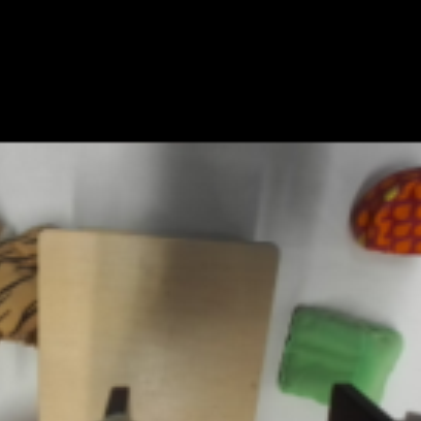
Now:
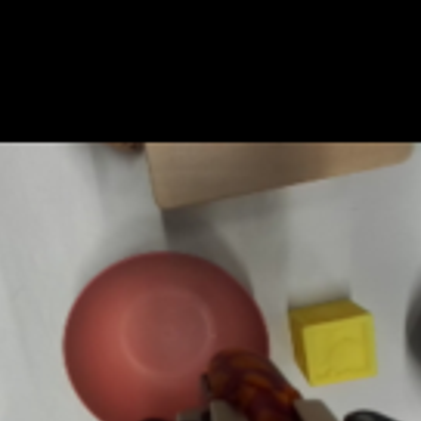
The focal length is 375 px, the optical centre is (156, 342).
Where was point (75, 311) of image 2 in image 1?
out of view
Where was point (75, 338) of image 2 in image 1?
out of view
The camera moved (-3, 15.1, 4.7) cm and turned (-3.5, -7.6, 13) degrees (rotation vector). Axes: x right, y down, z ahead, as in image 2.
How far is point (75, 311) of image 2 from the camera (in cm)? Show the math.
Match in image 1: out of view, so can't triangulate
Estimated depth ≈ 30.8 cm
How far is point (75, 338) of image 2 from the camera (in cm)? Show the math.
Match in image 1: out of view, so can't triangulate
Estimated depth ≈ 32.6 cm
